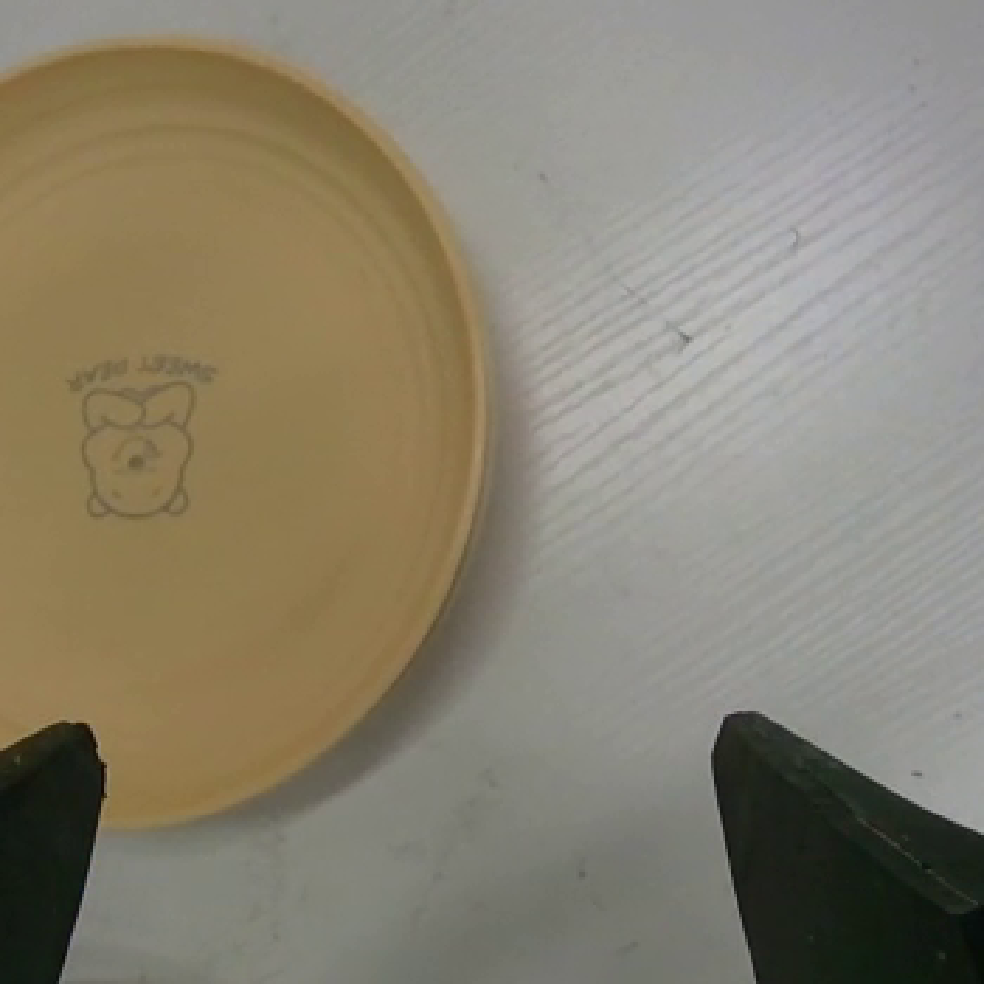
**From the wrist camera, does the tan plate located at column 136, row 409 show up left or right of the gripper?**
Left, judging by the image.

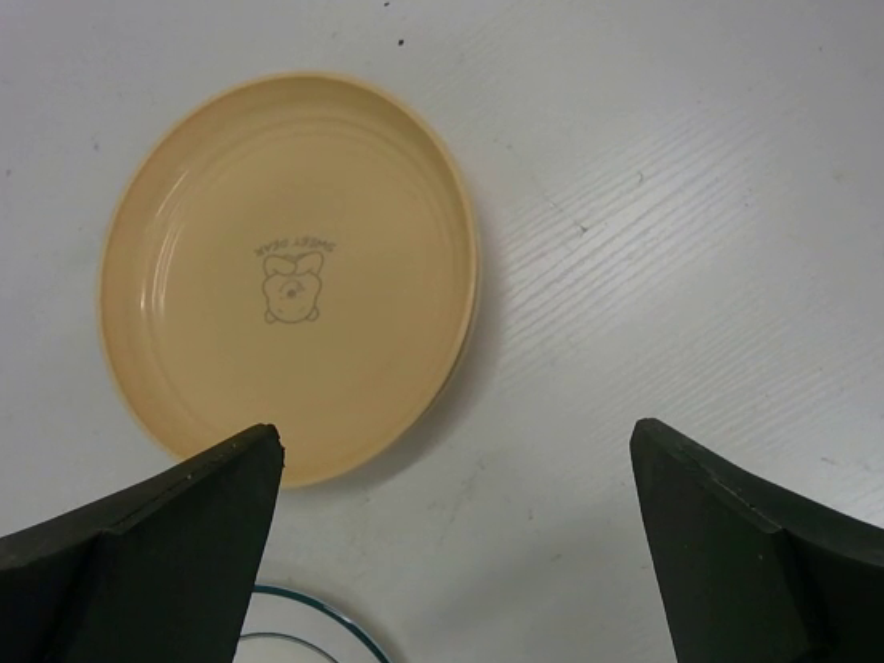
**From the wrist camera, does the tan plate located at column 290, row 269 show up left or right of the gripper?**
Left, judging by the image.

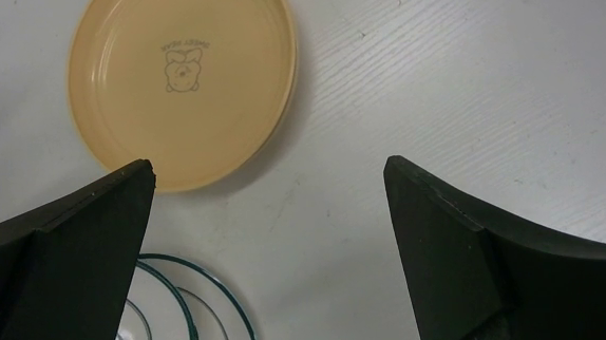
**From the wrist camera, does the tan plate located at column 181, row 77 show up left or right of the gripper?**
Left, judging by the image.

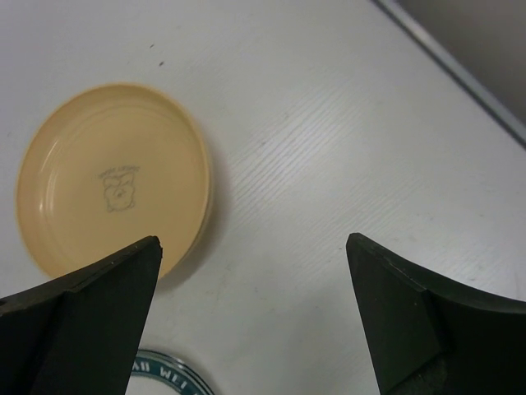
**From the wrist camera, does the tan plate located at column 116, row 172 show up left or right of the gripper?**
Left, judging by the image.

